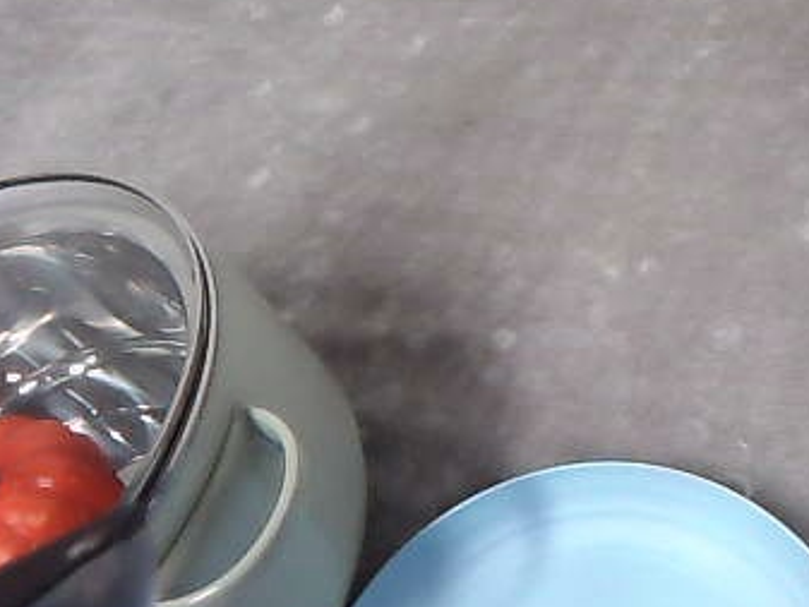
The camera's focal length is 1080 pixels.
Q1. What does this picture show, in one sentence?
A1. It shows a close view of a grey surface with part of a light-blue plate at the lower right and, at the left, a clear rimmed piece and a red object beside a grey-green item with a handle.

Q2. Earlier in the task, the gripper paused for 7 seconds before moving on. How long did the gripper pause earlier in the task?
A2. 7 seconds

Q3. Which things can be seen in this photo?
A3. A light-blue plate, a grey-green item with a looped handle, a clear dark-rimmed piece, and a bumpy red object on a mottled grey surface.

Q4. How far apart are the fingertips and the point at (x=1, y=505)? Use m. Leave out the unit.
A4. 0.309

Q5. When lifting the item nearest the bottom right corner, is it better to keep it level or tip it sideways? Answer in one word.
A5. Level

